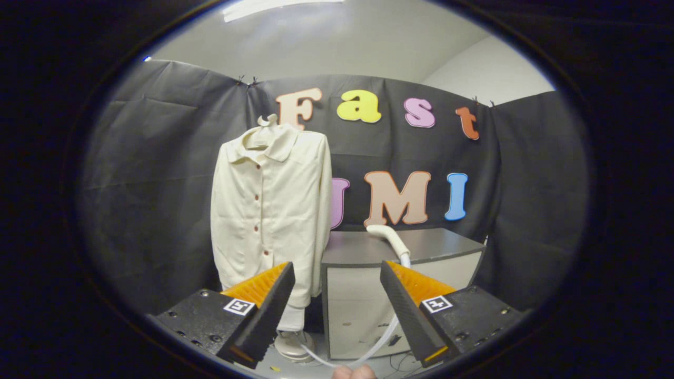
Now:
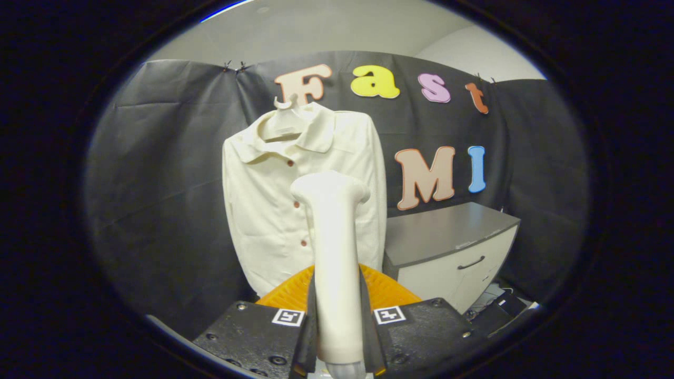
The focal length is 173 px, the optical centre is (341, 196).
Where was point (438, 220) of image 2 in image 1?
hidden
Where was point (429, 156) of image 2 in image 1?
[401, 180]
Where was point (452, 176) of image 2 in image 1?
[425, 201]
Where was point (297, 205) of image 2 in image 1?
[257, 198]
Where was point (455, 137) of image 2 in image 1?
[434, 162]
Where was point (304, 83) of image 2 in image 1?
[298, 104]
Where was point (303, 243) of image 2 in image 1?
[256, 228]
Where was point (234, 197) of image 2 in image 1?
[217, 187]
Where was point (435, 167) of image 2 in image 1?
[407, 190]
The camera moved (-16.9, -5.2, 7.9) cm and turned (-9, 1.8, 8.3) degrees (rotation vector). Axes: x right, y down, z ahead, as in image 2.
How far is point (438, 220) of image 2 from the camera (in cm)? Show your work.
Same point in image 1: hidden, so can't triangulate
Depth ≈ 56.6 cm
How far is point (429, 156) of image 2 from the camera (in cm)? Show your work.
Same point in image 1: (401, 180)
Lens distortion: too large to triangulate
Depth ≈ 72.8 cm
